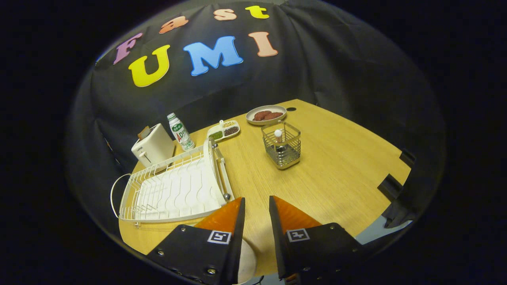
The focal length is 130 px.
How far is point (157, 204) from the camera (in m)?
0.273
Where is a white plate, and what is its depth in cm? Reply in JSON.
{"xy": [273, 108], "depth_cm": 62.9}
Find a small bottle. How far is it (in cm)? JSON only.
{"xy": [178, 130], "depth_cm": 45.1}
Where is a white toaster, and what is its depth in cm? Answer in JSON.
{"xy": [153, 149], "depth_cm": 37.3}
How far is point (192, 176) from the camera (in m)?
0.360
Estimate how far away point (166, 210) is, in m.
0.259
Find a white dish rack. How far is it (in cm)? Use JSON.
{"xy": [178, 189], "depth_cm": 32.2}
